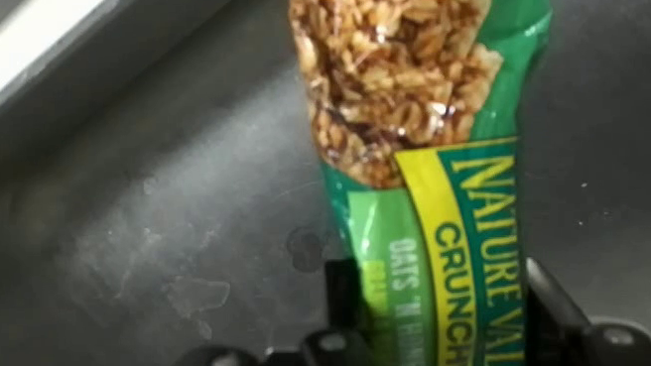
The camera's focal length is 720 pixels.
Estimate, in the real 3D scene, the distance from pixel (231, 261) to the chocolate bar at (429, 195). I need it in cm. Tell me briefly.

The distance separating pixel (231, 261) and the chocolate bar at (429, 195) is roughly 23.9 cm.

how far away is pixel (155, 162) from pixel (22, 8)
I need it in cm. Tell me briefly.

The distance from pixel (22, 8) to pixel (155, 162) is 14.7 cm.

Can you measure pixel (539, 186) to pixel (526, 29)? I need it in cm. Tell me briefly.

Pixel (526, 29) lies at a distance from pixel (539, 186) of about 20.8 cm.

Guess how far pixel (526, 29) is from the lens. I need it in cm. Tell me briefly.

Pixel (526, 29) is at a depth of 13.7 cm.

